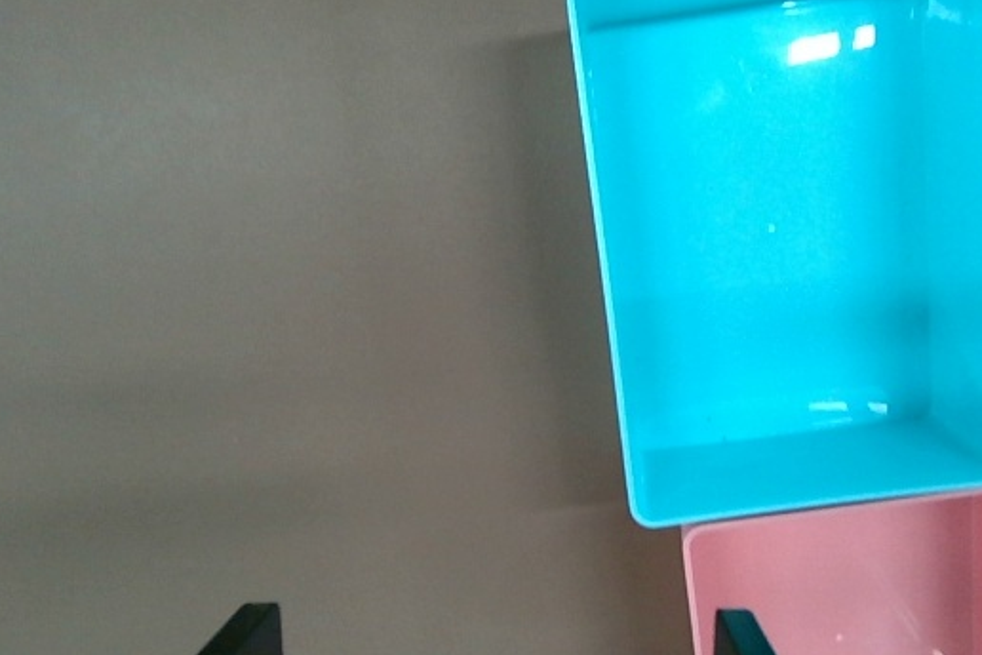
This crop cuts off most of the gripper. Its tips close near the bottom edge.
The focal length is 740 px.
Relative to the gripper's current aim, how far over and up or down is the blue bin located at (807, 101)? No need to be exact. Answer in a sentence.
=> Centering the claw on the blue bin means moving it 7in right and 8in up.
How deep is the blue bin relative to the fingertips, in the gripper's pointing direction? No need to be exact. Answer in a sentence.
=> To be level with the blue bin, the gripper must still advance 14in.
